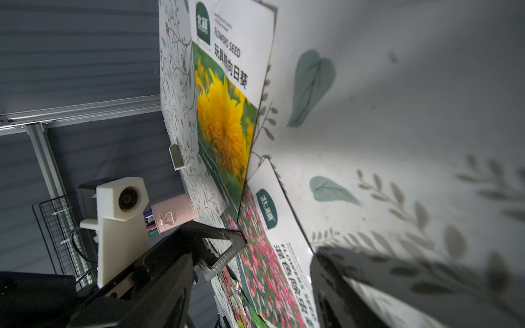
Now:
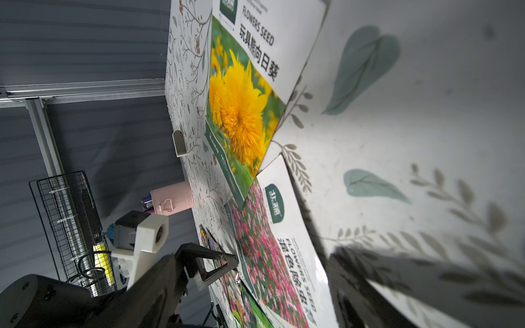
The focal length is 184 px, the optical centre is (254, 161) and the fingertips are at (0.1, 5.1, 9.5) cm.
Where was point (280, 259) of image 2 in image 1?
[278, 267]
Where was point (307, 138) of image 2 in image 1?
[278, 149]
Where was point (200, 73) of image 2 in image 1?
[188, 89]
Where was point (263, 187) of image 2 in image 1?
[254, 193]
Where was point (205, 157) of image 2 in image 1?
[200, 169]
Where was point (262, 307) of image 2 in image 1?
[264, 320]
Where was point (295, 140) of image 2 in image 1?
[269, 151]
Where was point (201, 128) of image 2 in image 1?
[194, 141]
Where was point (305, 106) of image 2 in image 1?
[273, 120]
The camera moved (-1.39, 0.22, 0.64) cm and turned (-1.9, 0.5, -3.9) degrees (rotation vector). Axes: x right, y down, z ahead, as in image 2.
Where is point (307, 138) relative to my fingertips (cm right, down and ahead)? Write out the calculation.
Match in image 1: (278, 149)
Lens distortion: small
Corrected for the turn = (278, 149) rotated by (1.9, -0.5, 3.9) degrees = (277, 144)
Parallax in x = 277 - 307 = -30 px
Pixels from centre = 277 - 254 = 23 px
Depth = (focal length × move right - pixels from centre × move ahead) / parallax = (184 × (-1.39) - 23 × 0.64) / (-30) = (-255.76 - 14.72) / (-30) = -270.48 / (-30) = 9.0 cm
Right of the camera = (x - centre x) × depth / focal length = (307 - 254) × 9.0 / 184 = 2.6 cm
Down from the camera = (y - centre y) × depth / focal length = (138 - 161) × 9.0 / 184 = -1.1 cm
From the fingertips = (right, down, depth) - fingertips = (2.6, -1.1, 9.0) - (0.1, 5.1, 9.5) = (2.5, -6.2, -0.5) cm
Between the fingers? no
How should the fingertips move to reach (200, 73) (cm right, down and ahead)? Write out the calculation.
Match in image 1: (188, 89)
Lens distortion: small
Corrected for the turn = (188, 89) rotated by (1.9, -0.5, 3.9) degrees = (191, 77)
Parallax in x = 191 - 200 = -9 px, too small to triangulate
Depth by eye ≈ 22.5 cm
Right of the camera ≈ -6.6 cm
Down from the camera ≈ -10.0 cm
From the fingertips = (right, down, depth) - fingertips = (-6.6, -10.0, 22.5) - (0.1, 5.1, 9.5) = (-6.7, -15.1, 13.0) cm
Between the fingers? no
